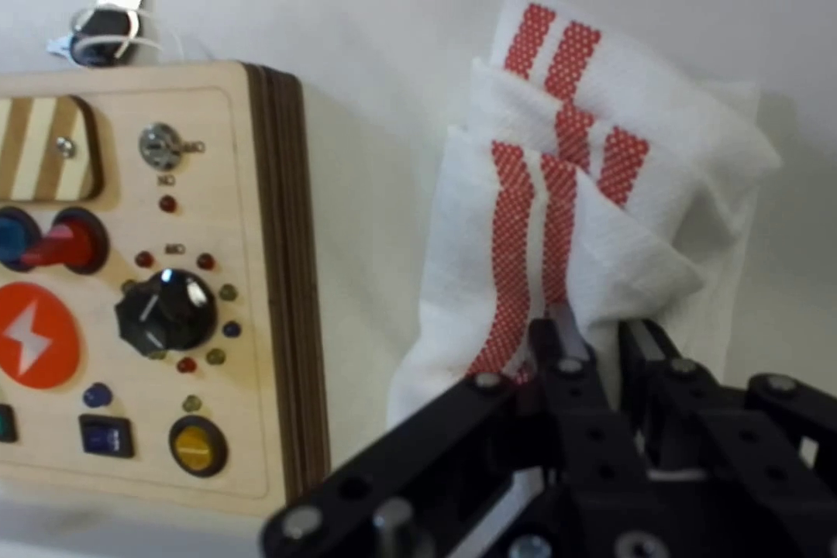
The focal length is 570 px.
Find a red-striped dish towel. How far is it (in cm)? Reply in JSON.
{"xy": [610, 156], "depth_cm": 14.5}
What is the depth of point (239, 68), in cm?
17.0
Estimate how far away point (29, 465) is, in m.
0.223
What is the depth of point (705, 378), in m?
0.127
